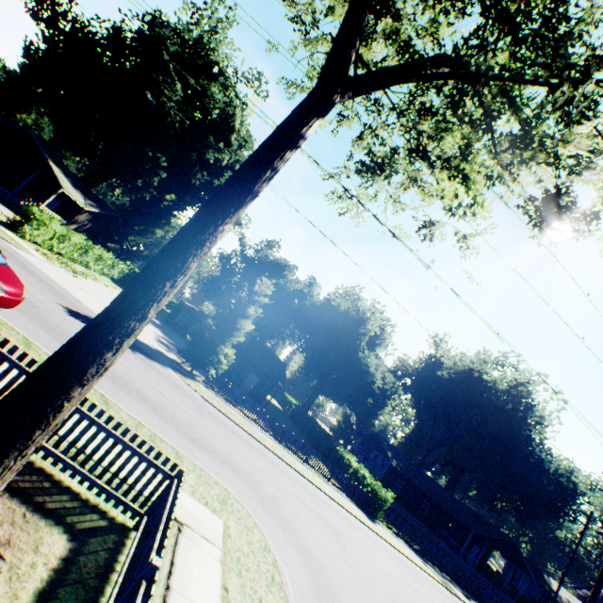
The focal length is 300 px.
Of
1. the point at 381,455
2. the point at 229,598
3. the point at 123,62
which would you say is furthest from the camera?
the point at 381,455

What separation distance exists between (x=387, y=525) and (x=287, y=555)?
19745 millimetres

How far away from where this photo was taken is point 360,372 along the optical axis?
38.3 m

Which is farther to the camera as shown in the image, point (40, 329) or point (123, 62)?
point (123, 62)

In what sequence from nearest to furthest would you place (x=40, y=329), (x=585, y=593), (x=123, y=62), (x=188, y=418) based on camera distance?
(x=40, y=329)
(x=188, y=418)
(x=123, y=62)
(x=585, y=593)

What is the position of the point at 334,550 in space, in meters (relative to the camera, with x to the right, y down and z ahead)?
(1.34, 9.95, 12.04)

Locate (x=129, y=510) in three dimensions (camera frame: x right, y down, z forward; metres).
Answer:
(-3.26, 3.95, 5.71)

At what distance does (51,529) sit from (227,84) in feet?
154

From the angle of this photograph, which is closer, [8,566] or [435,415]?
[8,566]

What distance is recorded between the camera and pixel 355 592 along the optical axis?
398 inches

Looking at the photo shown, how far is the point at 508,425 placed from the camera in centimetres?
5303

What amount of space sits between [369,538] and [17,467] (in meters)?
20.0

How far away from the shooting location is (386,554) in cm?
1741

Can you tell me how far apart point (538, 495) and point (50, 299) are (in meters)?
73.7

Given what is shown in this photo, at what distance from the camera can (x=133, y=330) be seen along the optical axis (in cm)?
404

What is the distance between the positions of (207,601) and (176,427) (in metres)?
6.86

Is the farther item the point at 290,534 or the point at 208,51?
the point at 208,51

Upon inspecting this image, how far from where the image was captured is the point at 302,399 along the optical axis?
243ft

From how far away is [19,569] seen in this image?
3803mm

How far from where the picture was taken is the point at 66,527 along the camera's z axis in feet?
15.6

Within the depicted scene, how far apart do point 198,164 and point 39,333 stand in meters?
39.4

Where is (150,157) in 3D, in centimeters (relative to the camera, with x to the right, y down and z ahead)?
(-1804, -1714, 3597)

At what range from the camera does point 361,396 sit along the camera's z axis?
3966cm
